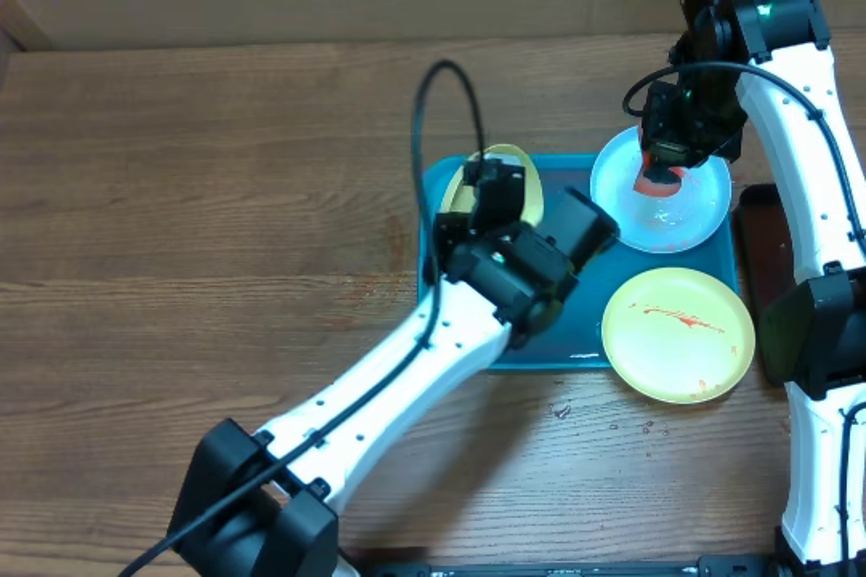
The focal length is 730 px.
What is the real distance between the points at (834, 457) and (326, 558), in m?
0.419
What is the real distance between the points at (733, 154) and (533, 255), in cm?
27.5
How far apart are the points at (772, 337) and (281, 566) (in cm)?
40.5
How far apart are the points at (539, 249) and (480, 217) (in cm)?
13.1
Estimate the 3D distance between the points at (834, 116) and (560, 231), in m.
0.222
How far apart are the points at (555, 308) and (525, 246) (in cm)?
5.8
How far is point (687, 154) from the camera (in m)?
0.740
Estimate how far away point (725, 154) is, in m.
0.737
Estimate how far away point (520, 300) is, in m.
0.522
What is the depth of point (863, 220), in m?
0.523
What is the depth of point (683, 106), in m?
0.706
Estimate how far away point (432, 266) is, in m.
0.674
